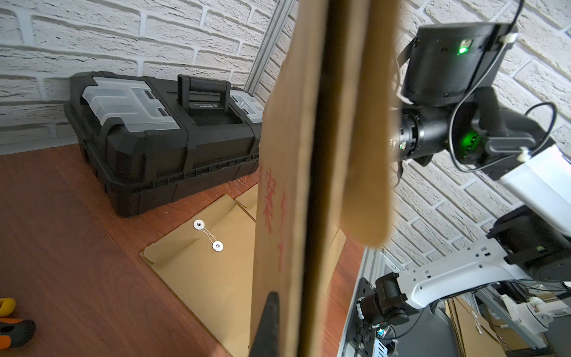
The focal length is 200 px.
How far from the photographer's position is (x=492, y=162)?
9.47 inches

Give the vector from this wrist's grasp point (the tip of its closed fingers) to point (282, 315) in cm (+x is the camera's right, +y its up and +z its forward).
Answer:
(0.1, 0.6, -2.2)

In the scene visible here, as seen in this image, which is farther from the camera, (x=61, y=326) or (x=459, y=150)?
(x=61, y=326)

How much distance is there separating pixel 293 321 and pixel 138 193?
370 millimetres

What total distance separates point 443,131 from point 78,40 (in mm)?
605

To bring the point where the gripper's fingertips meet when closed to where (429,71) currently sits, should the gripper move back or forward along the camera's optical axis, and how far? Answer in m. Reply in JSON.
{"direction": "forward", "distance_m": 0.106}

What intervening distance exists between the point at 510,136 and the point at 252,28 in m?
0.695

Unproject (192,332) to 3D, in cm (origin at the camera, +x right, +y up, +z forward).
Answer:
(-14.8, -23.2, 33.5)

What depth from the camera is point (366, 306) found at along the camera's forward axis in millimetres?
512

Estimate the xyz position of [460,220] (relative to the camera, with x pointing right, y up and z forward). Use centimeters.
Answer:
(56.3, -10.7, 62.9)

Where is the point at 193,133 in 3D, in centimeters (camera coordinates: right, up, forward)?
(-16.1, 8.7, 36.8)

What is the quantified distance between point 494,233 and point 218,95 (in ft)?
1.990

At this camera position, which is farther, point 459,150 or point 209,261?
point 209,261

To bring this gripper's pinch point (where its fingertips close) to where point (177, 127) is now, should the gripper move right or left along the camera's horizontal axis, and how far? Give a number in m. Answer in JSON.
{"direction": "left", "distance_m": 0.184}

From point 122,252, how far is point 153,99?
263 millimetres

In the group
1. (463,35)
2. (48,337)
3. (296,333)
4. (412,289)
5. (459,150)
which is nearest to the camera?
(296,333)

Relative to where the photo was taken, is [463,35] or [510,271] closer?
[463,35]

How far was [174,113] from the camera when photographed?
37.4 cm

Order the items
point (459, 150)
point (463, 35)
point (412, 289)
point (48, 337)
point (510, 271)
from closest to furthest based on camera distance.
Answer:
point (463, 35), point (459, 150), point (48, 337), point (510, 271), point (412, 289)

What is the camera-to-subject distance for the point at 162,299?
342 millimetres

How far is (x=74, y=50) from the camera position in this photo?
374 mm

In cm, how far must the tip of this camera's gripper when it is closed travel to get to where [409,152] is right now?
22.6

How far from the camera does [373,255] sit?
2.390 feet

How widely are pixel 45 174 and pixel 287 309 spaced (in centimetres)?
53.6

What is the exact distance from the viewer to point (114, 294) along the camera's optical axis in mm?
316

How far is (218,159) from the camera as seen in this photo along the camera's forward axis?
45.0cm

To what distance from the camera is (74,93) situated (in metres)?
0.326
